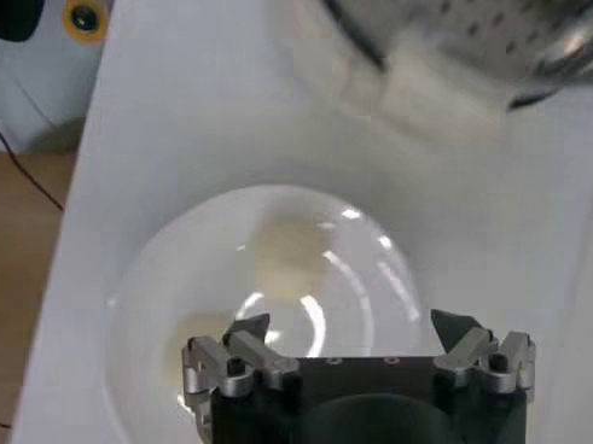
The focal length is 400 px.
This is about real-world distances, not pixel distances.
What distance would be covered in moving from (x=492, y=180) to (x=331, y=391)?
39.9 cm

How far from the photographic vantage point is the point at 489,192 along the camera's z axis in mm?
457

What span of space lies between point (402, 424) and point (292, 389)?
0.144 feet

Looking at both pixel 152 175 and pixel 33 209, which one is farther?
pixel 33 209

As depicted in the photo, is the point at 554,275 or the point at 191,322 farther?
the point at 554,275

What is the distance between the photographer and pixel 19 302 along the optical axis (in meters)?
1.109

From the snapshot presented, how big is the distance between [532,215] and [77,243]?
495 millimetres

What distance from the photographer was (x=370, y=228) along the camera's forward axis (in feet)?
1.341

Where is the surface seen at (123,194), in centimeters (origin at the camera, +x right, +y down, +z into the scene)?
(-15.4, -2.4, 37.7)

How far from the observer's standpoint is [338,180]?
419 millimetres

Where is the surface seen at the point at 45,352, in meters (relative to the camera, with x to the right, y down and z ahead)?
(-0.219, 0.115, 0.372)

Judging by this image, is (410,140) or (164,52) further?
(410,140)

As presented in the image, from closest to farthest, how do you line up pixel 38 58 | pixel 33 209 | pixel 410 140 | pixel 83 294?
pixel 83 294, pixel 410 140, pixel 38 58, pixel 33 209

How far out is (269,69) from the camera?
0.397 meters

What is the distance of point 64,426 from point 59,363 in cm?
5.9

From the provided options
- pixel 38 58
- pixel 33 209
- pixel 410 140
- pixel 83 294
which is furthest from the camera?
pixel 33 209

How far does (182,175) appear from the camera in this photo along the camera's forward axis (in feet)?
1.269

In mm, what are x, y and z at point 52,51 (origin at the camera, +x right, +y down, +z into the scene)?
(-475, -335, 836)

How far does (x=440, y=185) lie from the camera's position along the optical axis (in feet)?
1.455

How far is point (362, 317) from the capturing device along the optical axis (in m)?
0.426

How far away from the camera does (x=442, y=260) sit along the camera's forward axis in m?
0.449

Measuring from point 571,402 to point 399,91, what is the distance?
0.486 metres

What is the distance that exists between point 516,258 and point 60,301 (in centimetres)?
48.9
